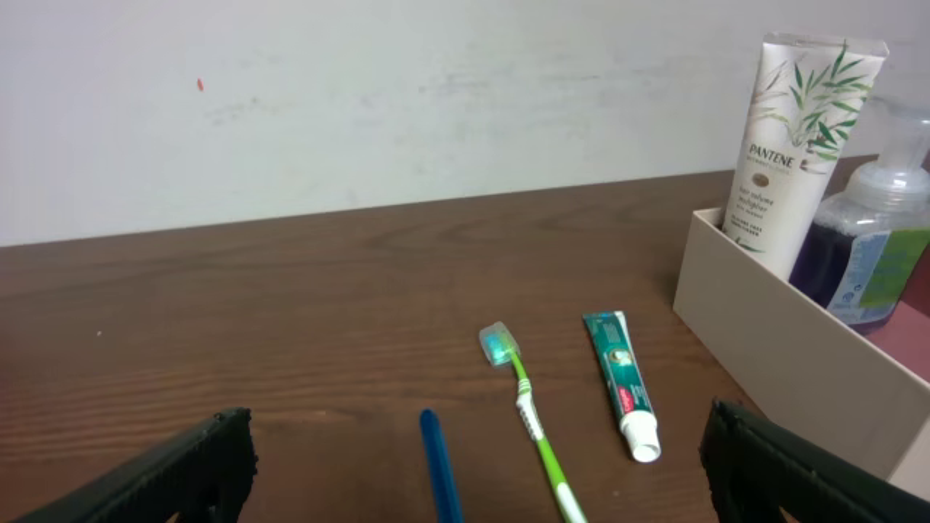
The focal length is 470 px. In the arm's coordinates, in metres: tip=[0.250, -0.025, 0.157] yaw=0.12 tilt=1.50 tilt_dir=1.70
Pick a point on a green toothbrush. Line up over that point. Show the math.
Green toothbrush: pixel (499, 343)
Spot straight below the gripper: below the image
Error right in the image: about 0.018 m
Error up in the image: about 0.217 m
Image right, in the arm's axes = (cos(yaw), sin(yaw)) = (cos(0.12), sin(0.12)) = (0.993, 0.120)
Image up, in the arm's axes = (-sin(yaw), cos(yaw)) = (-0.120, 0.993)
Move = error right * image right + error up * image up = 0.018 * (0.993, 0.120) + 0.217 * (-0.120, 0.993) = (-0.008, 0.218) m
Target = tip + move = (0.250, -0.025) + (-0.008, 0.218) = (0.242, 0.193) m
Length of the move = sqrt((-0.008)^2 + 0.218^2) = 0.218 m
Lined up before the move (within 0.02 m)? 0.218 >= 0.02, so no
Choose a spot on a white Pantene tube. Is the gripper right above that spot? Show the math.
White Pantene tube: pixel (815, 77)
Spot straight below the gripper: below the image
Error right in the image: about 0.194 m
Error up in the image: about 0.213 m
Image right, in the arm's axes = (cos(yaw), sin(yaw)) = (cos(0.12), sin(0.12)) = (0.993, 0.120)
Image up, in the arm's axes = (-sin(yaw), cos(yaw)) = (-0.120, 0.993)
Move = error right * image right + error up * image up = 0.194 * (0.993, 0.120) + 0.213 * (-0.120, 0.993) = (0.167, 0.235) m
Target = tip + move = (0.250, -0.025) + (0.167, 0.235) = (0.417, 0.210) m
Length of the move = sqrt(0.167^2 + 0.235^2) = 0.288 m
Lined up (within 0.02 m)? 0.288 >= 0.02, so no
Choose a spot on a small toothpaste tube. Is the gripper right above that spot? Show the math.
Small toothpaste tube: pixel (605, 324)
Spot straight below the gripper: below the image
Error right in the image: about 0.101 m
Error up in the image: about 0.229 m
Image right, in the arm's axes = (cos(yaw), sin(yaw)) = (cos(0.12), sin(0.12)) = (0.993, 0.120)
Image up, in the arm's axes = (-sin(yaw), cos(yaw)) = (-0.120, 0.993)
Move = error right * image right + error up * image up = 0.101 * (0.993, 0.120) + 0.229 * (-0.120, 0.993) = (0.073, 0.240) m
Target = tip + move = (0.250, -0.025) + (0.073, 0.240) = (0.323, 0.215) m
Length of the move = sqrt(0.073^2 + 0.240^2) = 0.251 m
Lined up (within 0.02 m)? 0.251 >= 0.02, so no
